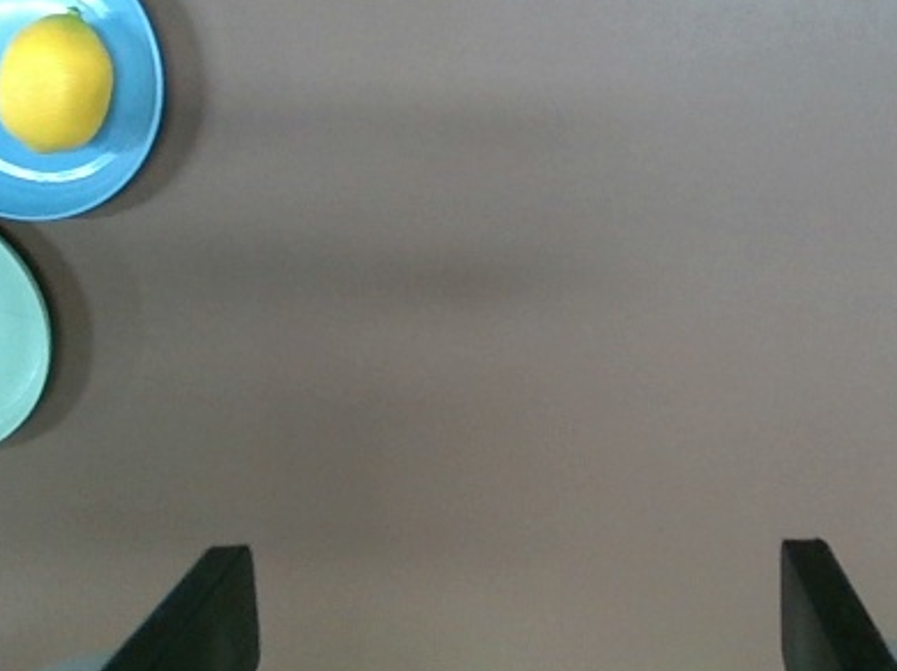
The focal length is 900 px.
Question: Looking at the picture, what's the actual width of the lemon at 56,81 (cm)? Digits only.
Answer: 7.9

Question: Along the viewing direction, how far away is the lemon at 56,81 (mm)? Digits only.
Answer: 537

